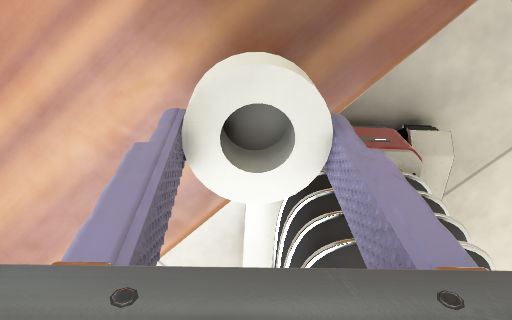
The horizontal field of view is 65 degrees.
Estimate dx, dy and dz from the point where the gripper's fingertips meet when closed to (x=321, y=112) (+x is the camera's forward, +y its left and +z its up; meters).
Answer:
(-0.031, -0.029, 0.007)

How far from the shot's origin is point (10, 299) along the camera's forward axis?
6.8cm

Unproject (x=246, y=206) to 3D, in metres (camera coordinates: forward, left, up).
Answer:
(1.016, 0.024, -0.117)

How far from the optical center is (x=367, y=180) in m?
0.14

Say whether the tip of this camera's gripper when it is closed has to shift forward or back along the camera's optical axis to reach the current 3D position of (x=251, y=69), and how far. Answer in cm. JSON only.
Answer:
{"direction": "back", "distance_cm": 4.0}

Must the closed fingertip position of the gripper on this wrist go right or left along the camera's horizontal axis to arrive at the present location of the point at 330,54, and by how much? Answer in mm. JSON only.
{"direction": "right", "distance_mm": 45}

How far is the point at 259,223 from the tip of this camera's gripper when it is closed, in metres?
0.85

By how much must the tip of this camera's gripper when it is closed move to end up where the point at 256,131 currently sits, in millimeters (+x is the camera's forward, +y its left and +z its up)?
(0, -1, 1)

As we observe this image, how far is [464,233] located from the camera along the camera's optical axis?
744mm

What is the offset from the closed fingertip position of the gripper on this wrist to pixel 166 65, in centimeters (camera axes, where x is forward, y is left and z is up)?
(3.3, 5.3, 4.2)

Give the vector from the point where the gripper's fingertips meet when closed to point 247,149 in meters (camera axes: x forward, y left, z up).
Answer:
(0.004, 0.004, -0.008)

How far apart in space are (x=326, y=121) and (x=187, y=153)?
64mm

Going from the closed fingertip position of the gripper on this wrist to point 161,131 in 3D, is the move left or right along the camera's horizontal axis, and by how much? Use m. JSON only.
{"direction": "left", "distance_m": 0.039}

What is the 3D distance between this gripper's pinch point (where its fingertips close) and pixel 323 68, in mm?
70

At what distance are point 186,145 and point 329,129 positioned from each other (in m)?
0.06

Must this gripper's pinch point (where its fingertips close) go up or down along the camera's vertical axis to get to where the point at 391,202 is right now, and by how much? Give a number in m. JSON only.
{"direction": "down", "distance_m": 0.027}

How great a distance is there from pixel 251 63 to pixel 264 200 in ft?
0.22

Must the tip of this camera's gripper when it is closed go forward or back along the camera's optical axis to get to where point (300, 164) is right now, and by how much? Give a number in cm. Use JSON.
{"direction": "back", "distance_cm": 2.0}

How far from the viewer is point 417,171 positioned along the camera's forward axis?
3.016 feet

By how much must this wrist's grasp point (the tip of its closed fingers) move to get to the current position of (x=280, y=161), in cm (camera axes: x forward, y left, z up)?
(-1.7, -1.2, -1.5)
